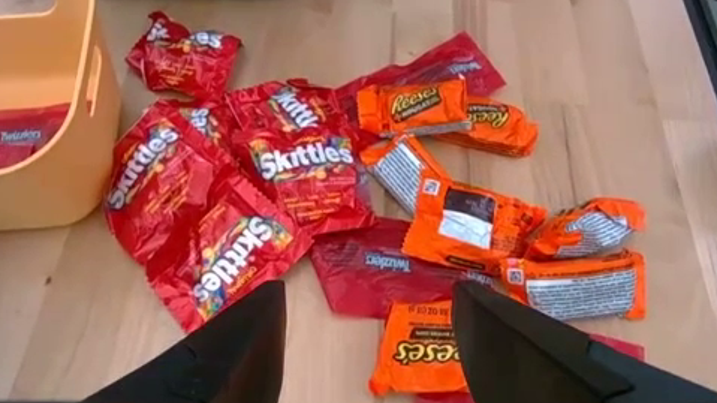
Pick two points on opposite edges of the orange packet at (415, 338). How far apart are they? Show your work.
True size ≈ 4.4 cm
Edge pixels: (414, 304), (417, 392)
Apparent size = √((417 - 414)² + (392 - 304)²) = 88 px
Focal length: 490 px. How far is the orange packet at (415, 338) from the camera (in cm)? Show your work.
Depth = focal length · true size / apparent size = 490 · 4.4 / 88 = 24.5 cm
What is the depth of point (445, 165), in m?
0.312
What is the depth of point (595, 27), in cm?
37.0
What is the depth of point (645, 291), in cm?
27.5
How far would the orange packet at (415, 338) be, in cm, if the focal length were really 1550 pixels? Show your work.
Depth = focal length · true size / apparent size = 1550 · 4.4 / 88 = 77.5 cm
